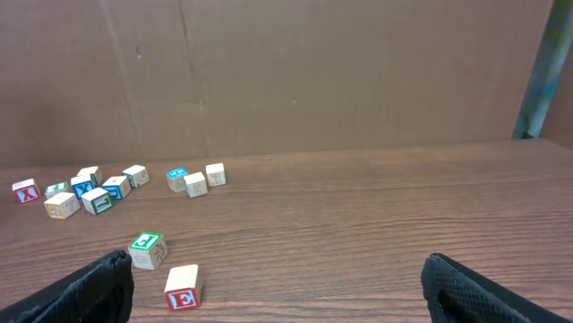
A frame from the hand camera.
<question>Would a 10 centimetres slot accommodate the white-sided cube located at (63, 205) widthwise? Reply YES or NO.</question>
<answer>YES</answer>
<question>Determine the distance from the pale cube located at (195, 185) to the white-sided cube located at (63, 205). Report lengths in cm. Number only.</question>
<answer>20.3</answer>
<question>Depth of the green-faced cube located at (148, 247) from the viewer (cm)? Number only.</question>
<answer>34.0</answer>
